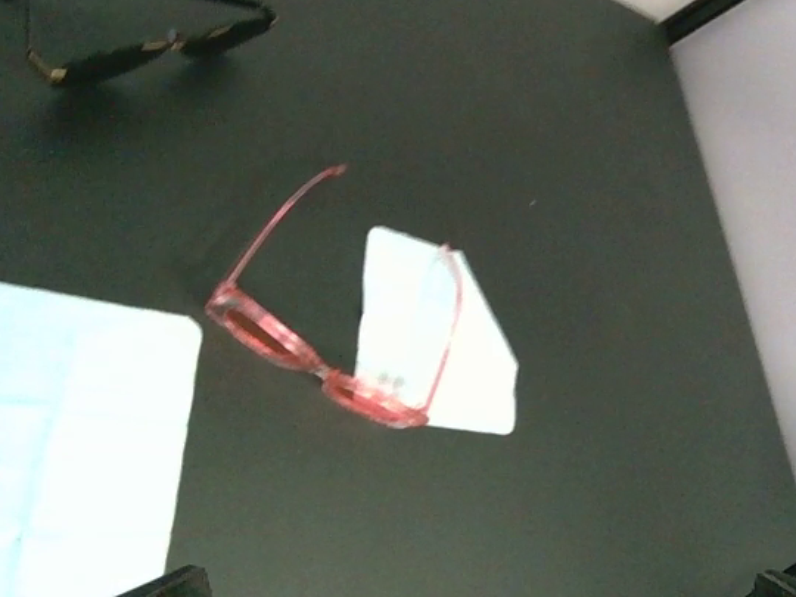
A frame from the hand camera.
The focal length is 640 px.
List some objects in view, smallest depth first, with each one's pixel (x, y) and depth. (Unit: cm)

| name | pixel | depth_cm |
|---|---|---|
| red eyeglasses | [260, 330] | 37.7 |
| white paper piece | [406, 326] | 45.1 |

